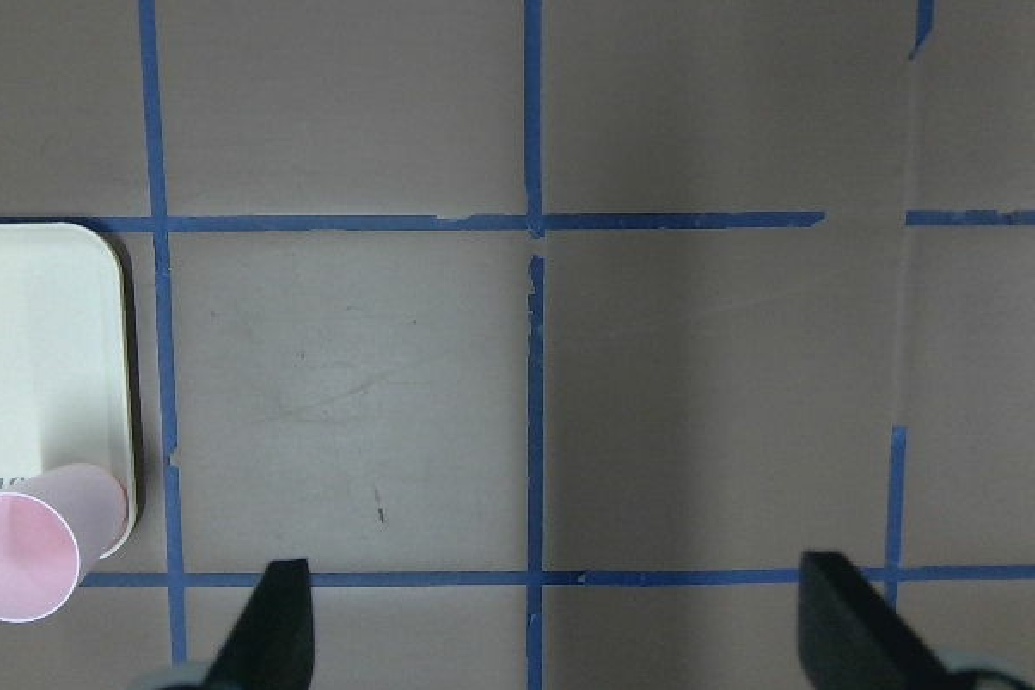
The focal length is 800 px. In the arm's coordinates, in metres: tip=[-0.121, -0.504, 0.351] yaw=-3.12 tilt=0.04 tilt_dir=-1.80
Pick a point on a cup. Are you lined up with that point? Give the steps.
Cup: at (24, 542)
Spot straight below the gripper: (507, 336)
Gap right in the image ≈ -0.294 m
Gap up in the image ≈ -0.115 m
Image right, in the arm's axes = (cos(yaw), sin(yaw)) = (cos(-3.12), sin(-3.12)) = (-1.000, -0.022)
Image up, in the arm's axes = (-sin(yaw), cos(yaw)) = (0.022, -1.000)
Move = gap right × image right + gap up × image up = -0.294 × (-1.000, -0.022) + (-0.115) × (0.022, -1.000) = (0.291, 0.121) m
Target = tip + move = (-0.121, -0.504) + (0.291, 0.121) = (0.170, -0.383) m
Distance to move = √(0.291² + 0.121²) = 0.315 m
Lined up (within 0.02 m)? 0.315 ≥ 0.02, so no
